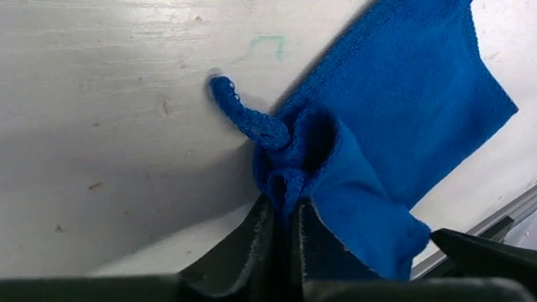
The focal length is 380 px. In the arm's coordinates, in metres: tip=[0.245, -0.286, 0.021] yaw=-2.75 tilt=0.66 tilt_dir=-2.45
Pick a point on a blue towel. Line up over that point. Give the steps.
Blue towel: at (411, 90)
Where the gripper would land: (273, 178)
Gap right in the image ≈ 0.071 m
Gap up in the image ≈ 0.020 m
Image right, in the arm's axes = (cos(yaw), sin(yaw)) = (cos(-2.75), sin(-2.75)) = (-0.924, -0.382)
Image up, in the arm's axes = (-sin(yaw), cos(yaw)) = (0.382, -0.924)
Move = gap right × image right + gap up × image up = 0.071 × (-0.924, -0.382) + 0.020 × (0.382, -0.924) = (-0.058, -0.046) m
Goal = tip + move = (0.245, -0.286) + (-0.058, -0.046) = (0.187, -0.332) m
Distance to move = √((-0.058)² + (-0.046)²) = 0.074 m
Already lined up (within 0.02 m)? 0.074 ≥ 0.02, so no
